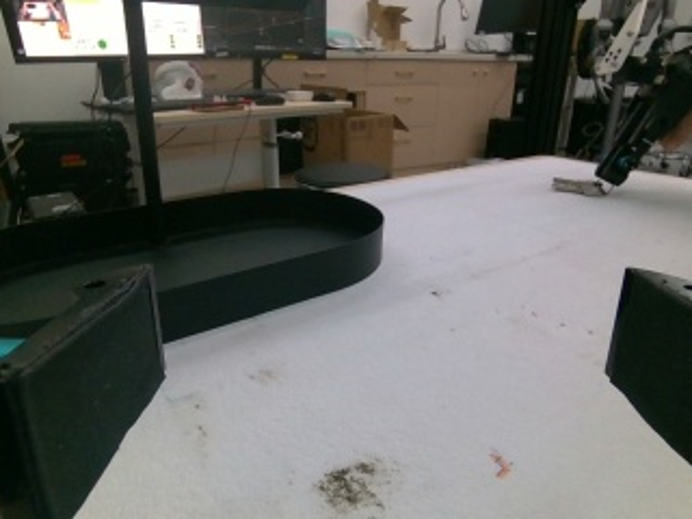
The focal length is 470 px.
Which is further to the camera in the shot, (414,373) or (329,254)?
(329,254)

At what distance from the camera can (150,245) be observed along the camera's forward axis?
1.195 ft

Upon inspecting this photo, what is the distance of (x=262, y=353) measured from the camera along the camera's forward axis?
23.5 cm

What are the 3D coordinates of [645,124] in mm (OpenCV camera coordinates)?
(316, -143, 498)

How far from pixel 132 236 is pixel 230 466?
0.244m

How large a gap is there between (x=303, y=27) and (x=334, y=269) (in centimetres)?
190.3

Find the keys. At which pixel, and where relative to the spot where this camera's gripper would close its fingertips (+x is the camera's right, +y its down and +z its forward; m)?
(580, 189), offset (0.257, -0.087, 0.419)

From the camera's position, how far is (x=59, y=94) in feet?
8.330

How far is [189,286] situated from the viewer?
239 millimetres

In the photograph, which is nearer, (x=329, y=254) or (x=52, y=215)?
(x=329, y=254)

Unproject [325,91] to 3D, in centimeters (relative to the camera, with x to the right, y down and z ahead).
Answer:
(-10.1, -81.0, 226.8)

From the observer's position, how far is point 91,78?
2589mm

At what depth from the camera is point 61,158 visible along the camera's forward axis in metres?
2.281

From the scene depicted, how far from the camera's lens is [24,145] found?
2210 mm

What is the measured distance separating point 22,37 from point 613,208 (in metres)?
1.603

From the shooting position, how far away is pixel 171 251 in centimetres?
35.8

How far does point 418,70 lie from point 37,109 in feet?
7.351

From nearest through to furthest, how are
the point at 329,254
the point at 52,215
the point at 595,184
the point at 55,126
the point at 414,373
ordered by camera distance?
the point at 414,373, the point at 329,254, the point at 595,184, the point at 52,215, the point at 55,126
